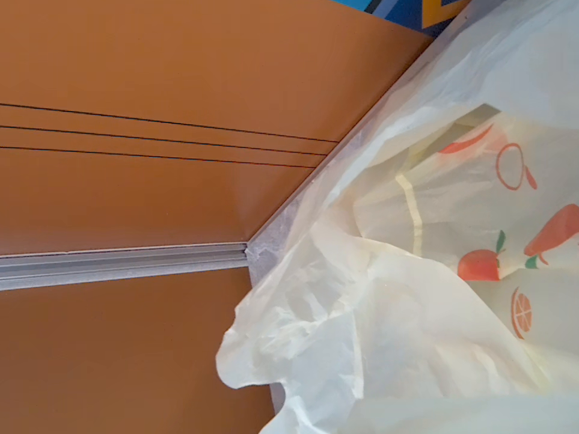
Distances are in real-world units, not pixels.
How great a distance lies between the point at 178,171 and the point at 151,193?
71 millimetres

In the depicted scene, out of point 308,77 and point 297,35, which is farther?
point 308,77

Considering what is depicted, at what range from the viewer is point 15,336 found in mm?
723

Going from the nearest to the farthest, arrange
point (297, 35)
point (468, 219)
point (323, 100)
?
point (468, 219) → point (297, 35) → point (323, 100)

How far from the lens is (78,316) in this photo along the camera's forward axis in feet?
2.519

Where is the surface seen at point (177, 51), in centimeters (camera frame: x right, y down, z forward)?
(-10.0, -14.1, 40.2)

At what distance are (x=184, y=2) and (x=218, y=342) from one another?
0.635 metres

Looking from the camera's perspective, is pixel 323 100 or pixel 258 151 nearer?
pixel 323 100

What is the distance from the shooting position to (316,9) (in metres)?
0.382

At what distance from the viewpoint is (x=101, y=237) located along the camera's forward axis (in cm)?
74.8

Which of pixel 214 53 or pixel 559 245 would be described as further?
pixel 214 53

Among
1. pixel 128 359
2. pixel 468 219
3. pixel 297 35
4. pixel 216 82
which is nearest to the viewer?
pixel 468 219

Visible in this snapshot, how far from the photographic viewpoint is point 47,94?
0.424 metres

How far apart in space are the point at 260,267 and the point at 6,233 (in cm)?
39.6

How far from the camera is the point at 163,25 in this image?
14.74 inches

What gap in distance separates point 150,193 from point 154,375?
342 millimetres

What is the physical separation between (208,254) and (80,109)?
47.3cm

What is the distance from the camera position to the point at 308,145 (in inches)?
23.35

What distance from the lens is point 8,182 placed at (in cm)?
54.4

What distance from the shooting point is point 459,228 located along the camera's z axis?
1.107 feet

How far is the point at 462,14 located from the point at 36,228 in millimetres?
645

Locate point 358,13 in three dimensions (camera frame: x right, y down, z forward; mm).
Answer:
(67, -179, 392)

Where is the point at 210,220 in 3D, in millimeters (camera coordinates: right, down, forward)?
(-139, 8, 769)
